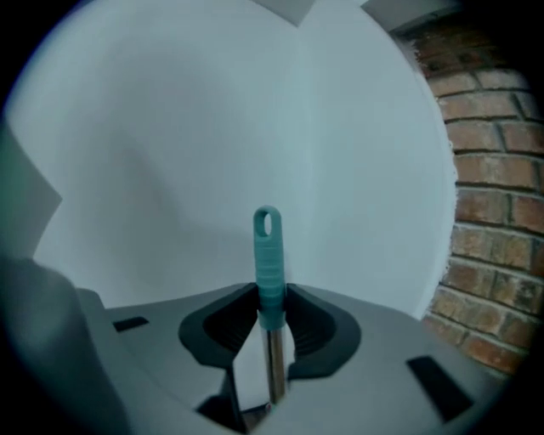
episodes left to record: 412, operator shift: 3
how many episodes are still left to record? 412 episodes
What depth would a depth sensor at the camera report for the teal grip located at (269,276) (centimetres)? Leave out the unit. 9.6
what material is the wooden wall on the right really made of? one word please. brick
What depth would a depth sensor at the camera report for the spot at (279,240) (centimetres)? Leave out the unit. 9.9
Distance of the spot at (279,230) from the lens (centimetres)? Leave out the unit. 10.0
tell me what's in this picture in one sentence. a gripper is holding a tool with a teal handle and a metal shaft in front of a plain pale surface, with a brick wall off to the right.
